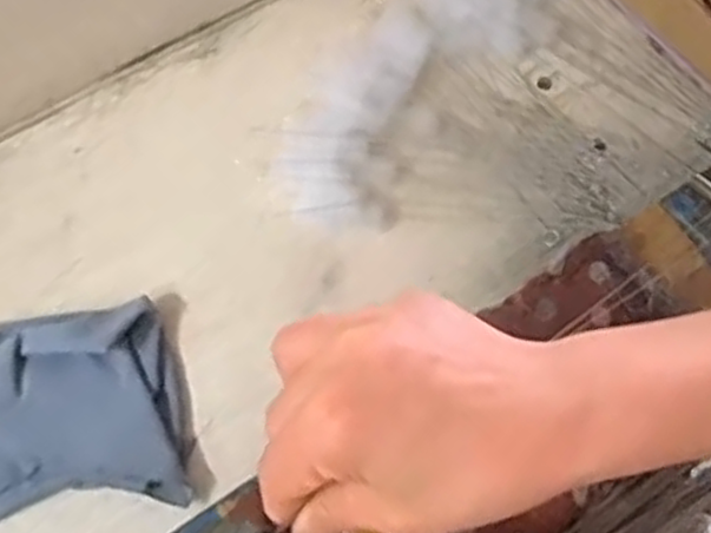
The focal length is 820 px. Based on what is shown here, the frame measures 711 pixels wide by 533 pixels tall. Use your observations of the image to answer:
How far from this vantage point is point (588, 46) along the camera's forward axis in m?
0.558

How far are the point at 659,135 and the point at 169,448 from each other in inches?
14.11

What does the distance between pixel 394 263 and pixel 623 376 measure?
27.1 centimetres

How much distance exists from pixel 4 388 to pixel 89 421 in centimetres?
5.4

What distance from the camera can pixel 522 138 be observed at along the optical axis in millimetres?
537

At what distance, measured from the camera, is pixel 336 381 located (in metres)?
0.264

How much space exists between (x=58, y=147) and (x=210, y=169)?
0.375ft

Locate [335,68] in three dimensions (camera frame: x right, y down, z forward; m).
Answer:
(-0.012, -0.133, 0.548)

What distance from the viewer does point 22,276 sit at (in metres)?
0.555

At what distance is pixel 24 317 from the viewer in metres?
0.540

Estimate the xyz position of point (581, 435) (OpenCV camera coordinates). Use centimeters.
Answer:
(7.2, 5.3, 25.6)

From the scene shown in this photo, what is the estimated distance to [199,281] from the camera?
0.535m

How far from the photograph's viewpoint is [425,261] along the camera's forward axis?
51.5cm

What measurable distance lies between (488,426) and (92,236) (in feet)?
1.219

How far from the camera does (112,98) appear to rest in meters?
0.598

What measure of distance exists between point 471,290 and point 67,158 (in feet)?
0.949

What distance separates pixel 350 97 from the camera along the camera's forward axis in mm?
540

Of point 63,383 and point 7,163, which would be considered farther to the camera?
point 7,163

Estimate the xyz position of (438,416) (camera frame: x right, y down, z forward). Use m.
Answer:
(0.027, 0.046, 0.256)
